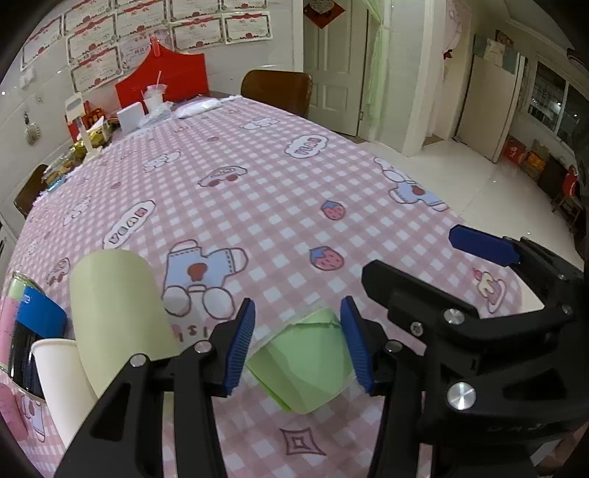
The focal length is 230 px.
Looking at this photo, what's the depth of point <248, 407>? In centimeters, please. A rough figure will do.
12 centimeters, roughly.
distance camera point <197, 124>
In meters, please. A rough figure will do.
The camera is 0.47 meters from point <197, 124>.
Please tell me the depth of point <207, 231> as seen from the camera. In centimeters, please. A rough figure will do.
23 centimeters, roughly.
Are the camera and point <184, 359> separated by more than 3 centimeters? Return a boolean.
true
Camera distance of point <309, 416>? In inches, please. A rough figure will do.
5 inches, roughly.
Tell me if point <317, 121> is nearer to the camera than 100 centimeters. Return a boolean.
false
